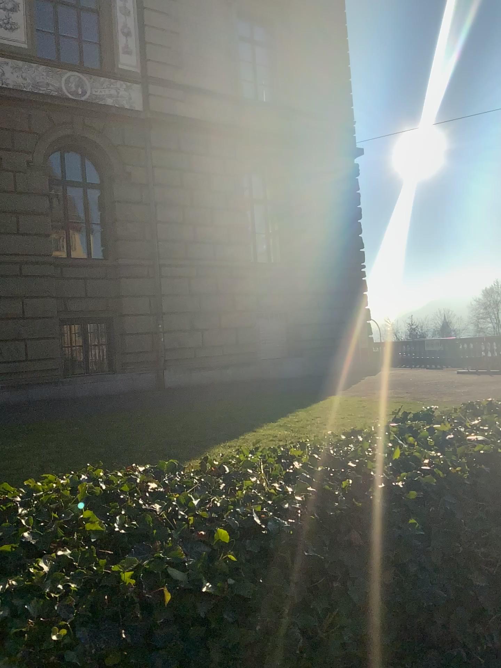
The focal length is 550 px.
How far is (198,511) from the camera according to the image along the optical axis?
1485 millimetres

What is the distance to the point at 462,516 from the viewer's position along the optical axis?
5.59 ft

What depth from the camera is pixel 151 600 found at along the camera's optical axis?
3.80 feet

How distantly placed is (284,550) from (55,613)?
1.85 ft

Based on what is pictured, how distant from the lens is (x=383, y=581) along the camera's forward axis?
1.44m

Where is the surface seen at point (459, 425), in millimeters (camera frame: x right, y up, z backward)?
(872, -410, -2299)

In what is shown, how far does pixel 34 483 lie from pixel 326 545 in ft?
2.83

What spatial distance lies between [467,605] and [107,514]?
102 cm

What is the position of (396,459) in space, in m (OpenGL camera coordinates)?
(0.50, -0.45, -1.88)

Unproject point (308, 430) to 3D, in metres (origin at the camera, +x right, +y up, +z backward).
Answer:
(0.26, -0.46, -2.46)

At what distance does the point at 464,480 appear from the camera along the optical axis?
1814 mm

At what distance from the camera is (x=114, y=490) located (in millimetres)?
1597

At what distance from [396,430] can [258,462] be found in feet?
2.35

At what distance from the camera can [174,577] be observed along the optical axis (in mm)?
1227

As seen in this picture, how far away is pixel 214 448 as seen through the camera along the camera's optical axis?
83.8 inches

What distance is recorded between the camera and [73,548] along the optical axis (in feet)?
4.28
